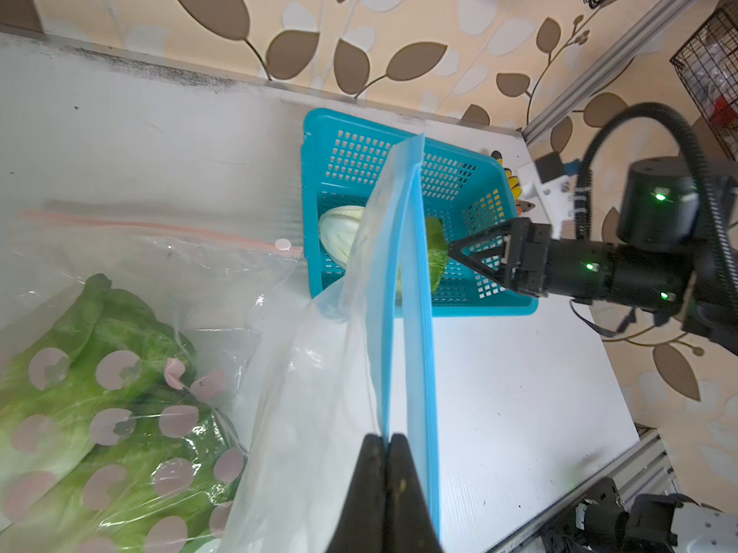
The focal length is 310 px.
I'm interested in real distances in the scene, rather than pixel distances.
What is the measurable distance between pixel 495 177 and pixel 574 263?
280 mm

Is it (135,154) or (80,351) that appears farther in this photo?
(135,154)

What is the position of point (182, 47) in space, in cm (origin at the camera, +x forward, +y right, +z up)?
(46.3, -27.0, 31.3)

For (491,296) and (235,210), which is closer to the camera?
(235,210)

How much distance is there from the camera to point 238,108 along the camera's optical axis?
1.573 feet

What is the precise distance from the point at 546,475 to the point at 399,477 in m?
0.561

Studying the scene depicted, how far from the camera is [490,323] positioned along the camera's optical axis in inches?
21.32

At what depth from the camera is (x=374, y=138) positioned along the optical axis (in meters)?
0.440

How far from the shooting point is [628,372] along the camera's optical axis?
26.63 inches

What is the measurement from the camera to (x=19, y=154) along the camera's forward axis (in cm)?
35.4

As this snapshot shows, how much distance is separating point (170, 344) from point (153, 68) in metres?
0.400

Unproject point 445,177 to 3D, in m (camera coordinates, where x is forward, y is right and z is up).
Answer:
(0.528, 0.134, 0.161)

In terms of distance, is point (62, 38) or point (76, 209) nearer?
point (76, 209)

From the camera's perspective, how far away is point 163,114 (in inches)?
16.98

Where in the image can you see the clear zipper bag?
(307, 382)

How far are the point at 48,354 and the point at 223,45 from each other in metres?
0.448

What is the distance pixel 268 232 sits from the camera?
1.426 feet

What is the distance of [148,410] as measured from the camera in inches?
9.42
